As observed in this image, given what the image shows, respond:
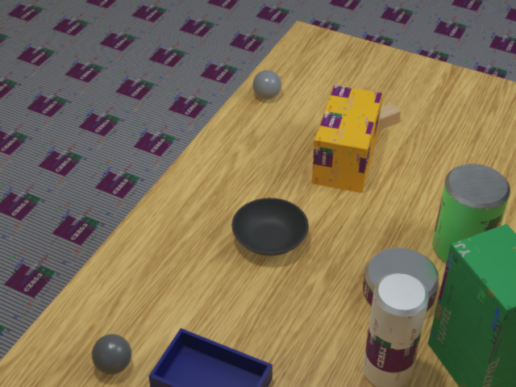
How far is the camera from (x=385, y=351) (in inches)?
34.15

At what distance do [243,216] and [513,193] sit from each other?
1.177ft

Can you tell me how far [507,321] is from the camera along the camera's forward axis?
799 millimetres

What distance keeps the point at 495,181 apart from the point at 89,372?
501 millimetres

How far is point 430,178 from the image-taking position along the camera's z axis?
1.15m

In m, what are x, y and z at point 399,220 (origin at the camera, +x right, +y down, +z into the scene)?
(0.180, 0.034, 1.094)

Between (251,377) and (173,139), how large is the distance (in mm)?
1275

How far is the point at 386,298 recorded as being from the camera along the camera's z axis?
0.83m

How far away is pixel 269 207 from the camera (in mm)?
1088

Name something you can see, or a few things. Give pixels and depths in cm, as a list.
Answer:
- can (394, 330): 84.0 cm

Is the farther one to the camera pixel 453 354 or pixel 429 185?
pixel 429 185

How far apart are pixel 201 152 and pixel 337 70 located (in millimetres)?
276

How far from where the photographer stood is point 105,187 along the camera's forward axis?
6.600ft

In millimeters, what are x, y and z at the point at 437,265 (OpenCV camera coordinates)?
(216, 87, 1040)

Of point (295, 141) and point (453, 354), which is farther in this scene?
point (295, 141)

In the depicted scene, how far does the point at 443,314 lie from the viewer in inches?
35.48

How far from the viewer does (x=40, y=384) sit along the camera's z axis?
0.92 meters

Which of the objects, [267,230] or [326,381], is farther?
[267,230]
